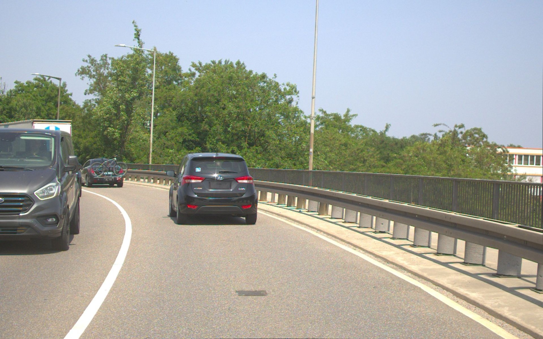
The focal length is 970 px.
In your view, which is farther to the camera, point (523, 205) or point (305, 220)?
point (305, 220)

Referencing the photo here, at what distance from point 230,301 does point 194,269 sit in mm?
2921

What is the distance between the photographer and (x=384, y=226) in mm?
19668

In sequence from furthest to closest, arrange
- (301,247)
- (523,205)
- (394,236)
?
(523,205) → (394,236) → (301,247)

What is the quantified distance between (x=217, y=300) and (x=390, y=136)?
216 feet

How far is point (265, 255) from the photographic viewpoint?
14809 millimetres

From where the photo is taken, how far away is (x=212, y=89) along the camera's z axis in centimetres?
6471

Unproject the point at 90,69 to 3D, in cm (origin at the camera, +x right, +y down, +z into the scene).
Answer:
(-1405, -752, 7595)

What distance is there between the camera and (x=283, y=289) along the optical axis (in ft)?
36.5

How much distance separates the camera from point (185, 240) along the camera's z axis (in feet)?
57.2

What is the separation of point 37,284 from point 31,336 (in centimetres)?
343

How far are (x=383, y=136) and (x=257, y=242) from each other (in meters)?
59.4

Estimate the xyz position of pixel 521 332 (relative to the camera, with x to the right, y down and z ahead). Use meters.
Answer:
(2.18, 1.43, 8.38)

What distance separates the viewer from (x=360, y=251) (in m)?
15.4

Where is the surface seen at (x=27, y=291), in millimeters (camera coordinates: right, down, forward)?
(-2720, 1393, 10868)

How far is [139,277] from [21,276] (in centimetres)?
149

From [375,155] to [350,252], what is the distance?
191 ft

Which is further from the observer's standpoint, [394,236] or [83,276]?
[394,236]

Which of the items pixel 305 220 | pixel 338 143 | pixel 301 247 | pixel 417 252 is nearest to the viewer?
pixel 417 252

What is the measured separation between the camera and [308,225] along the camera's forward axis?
20.9 m

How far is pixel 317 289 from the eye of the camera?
11.1m

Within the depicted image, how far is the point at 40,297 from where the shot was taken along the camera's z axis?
1041 centimetres
